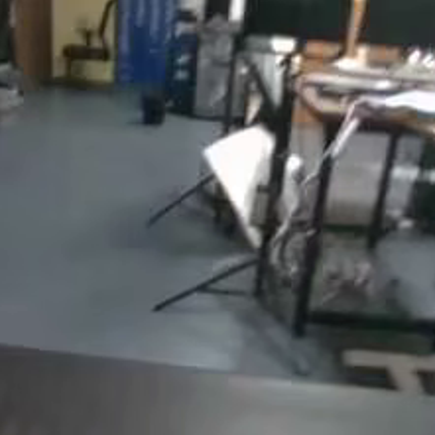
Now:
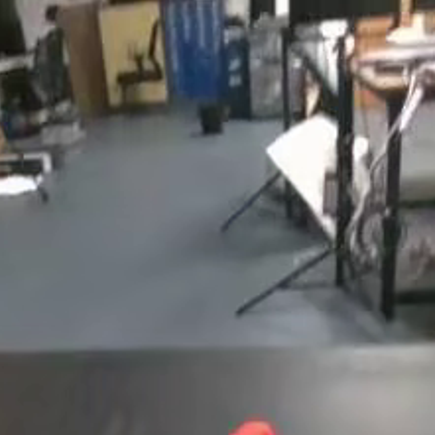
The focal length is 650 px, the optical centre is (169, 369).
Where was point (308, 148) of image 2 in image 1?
[243, 156]
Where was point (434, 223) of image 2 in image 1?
[352, 249]
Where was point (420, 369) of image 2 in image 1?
[326, 407]
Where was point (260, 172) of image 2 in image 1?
[194, 171]
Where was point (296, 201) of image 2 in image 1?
[225, 207]
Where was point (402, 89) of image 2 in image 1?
[339, 116]
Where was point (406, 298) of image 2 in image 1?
[318, 318]
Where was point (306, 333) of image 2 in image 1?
[219, 338]
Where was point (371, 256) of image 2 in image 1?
[290, 273]
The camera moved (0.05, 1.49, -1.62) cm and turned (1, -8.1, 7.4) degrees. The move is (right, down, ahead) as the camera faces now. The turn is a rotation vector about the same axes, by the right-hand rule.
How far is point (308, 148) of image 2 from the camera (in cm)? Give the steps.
Match in image 1: (243, 156)
Lens distortion: small
With the camera's turn undone = (243, 156) rotated by (-1, 8.1, -7.4) degrees = (309, 150)
Shift in y = 150 - 148 = 2 px, too small to triangulate
Estimated depth ~ 300.8 cm
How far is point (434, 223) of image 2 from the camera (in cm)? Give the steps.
Match in image 1: (352, 249)
Lens distortion: small
With the camera's turn undone = (352, 249) rotated by (-1, 8.1, -7.4) degrees = (437, 225)
Shift in x = 437 - 434 = 3 px, too small to triangulate
Estimated depth ~ 295.9 cm
